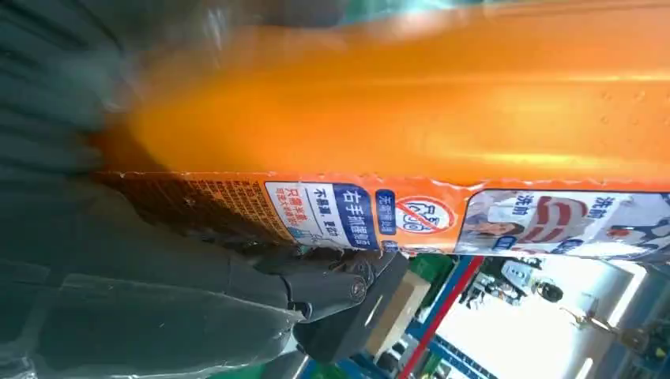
Guess how far the point at 306,335 is from the lens. Report lengths in meters. A rough figure will do. Return JSON.
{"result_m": 0.6}
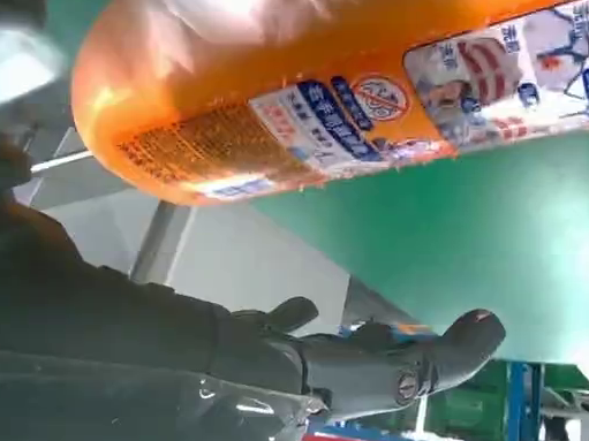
Guess how far the labelled orange bottle at 435,65 is from the lens. Report lengths in meters. A rough figure will do. Return JSON.
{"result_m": 0.1}
